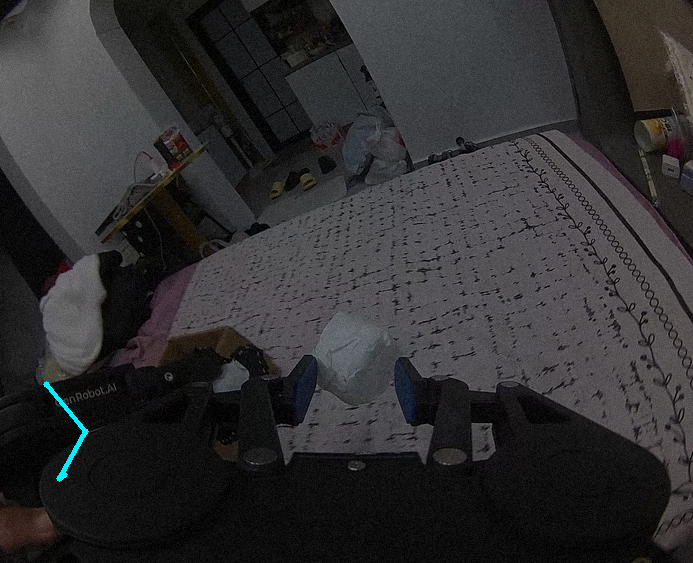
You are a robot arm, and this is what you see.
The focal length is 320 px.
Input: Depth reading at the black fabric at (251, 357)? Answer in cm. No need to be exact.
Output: That's 21cm.
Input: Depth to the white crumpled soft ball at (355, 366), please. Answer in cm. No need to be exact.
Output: Its depth is about 13cm.
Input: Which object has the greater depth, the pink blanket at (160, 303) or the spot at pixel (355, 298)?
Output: That would be the pink blanket at (160, 303).
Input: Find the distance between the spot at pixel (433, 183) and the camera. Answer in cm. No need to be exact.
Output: Maybe 54cm.
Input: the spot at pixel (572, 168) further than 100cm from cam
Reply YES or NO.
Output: NO
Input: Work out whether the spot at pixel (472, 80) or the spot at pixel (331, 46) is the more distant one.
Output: Farther: the spot at pixel (331, 46)
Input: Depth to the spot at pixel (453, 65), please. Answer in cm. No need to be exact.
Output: It's about 113cm away.
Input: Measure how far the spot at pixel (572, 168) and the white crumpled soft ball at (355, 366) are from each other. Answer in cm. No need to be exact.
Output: 47cm
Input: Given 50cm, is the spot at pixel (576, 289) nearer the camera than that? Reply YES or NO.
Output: YES
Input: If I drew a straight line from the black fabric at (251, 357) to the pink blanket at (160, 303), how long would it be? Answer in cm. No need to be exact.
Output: My estimate is 75cm.
